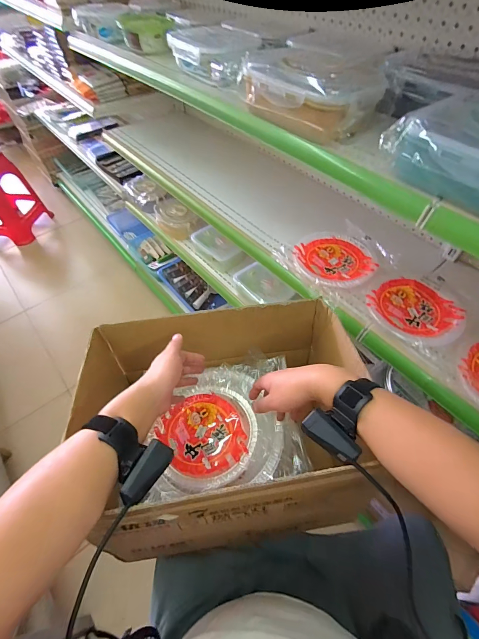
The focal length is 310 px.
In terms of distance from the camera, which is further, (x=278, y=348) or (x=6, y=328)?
(x=6, y=328)

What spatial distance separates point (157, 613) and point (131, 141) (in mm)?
1409

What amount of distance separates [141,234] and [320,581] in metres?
1.84

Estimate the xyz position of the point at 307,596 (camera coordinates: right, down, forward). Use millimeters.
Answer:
(108, 440, 493)

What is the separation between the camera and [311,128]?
0.49 m

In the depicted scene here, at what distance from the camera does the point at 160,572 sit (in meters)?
0.55

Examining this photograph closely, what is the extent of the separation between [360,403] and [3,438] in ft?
5.41

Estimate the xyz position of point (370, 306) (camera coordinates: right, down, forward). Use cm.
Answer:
(27.0, -2.6, 63.9)

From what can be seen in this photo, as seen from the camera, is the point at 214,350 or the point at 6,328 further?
the point at 6,328

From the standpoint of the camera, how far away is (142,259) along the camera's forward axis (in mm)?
1770

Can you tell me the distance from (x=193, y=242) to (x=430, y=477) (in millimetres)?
1070

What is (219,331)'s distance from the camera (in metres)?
0.62

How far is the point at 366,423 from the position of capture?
0.36 meters

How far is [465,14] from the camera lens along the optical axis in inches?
22.03

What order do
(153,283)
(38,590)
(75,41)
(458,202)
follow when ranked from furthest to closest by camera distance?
(153,283) → (75,41) → (458,202) → (38,590)

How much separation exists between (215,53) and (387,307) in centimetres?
64.0

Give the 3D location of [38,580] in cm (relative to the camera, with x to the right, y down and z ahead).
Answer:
(-17.5, 22.7, 26.9)

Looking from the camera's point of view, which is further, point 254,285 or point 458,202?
point 254,285

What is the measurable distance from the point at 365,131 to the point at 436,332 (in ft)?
1.30

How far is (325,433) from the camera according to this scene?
37.6cm

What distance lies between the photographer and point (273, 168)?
107.6 centimetres

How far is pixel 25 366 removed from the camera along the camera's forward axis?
1.69 meters

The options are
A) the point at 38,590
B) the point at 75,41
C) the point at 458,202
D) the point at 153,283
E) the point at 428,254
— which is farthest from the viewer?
the point at 153,283
